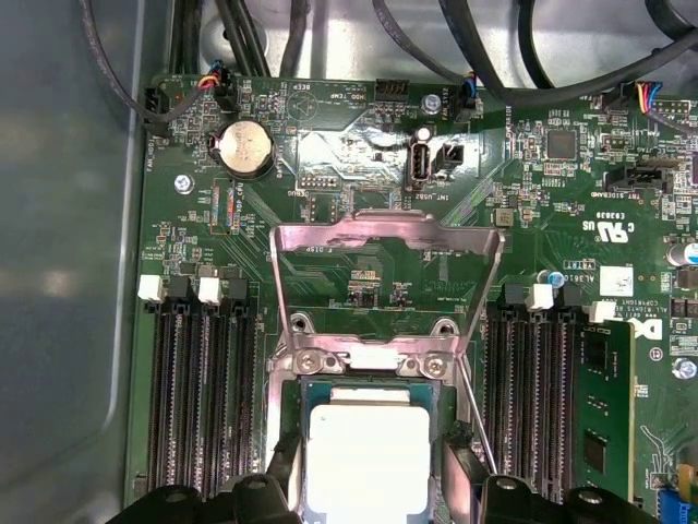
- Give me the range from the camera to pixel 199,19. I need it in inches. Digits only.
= 7.4
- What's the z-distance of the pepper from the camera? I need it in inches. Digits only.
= Not in frame
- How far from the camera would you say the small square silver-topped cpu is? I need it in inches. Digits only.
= 5.9
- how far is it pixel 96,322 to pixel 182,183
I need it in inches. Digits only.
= 2.3
